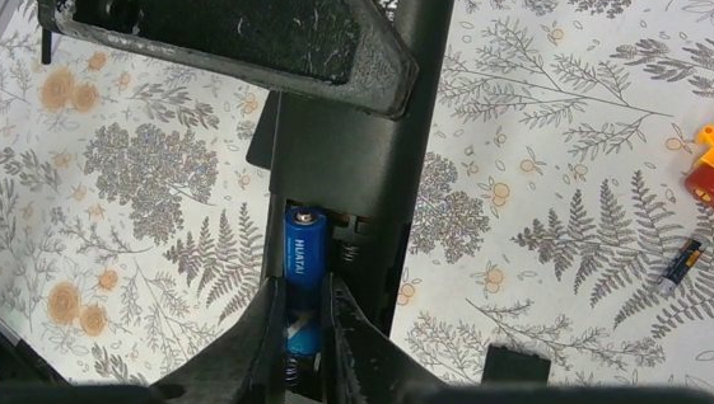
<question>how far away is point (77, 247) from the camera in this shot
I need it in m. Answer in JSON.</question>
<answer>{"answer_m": 0.498}</answer>
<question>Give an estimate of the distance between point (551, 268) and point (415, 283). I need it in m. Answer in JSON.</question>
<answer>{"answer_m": 0.091}</answer>
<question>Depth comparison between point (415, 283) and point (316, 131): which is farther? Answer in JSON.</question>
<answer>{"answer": "point (415, 283)"}</answer>
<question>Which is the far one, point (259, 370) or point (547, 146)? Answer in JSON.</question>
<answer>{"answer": "point (547, 146)"}</answer>
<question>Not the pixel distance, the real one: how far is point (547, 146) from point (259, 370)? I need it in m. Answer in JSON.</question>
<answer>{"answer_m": 0.348}</answer>
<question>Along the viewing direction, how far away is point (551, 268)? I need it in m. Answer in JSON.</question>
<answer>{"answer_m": 0.377}</answer>
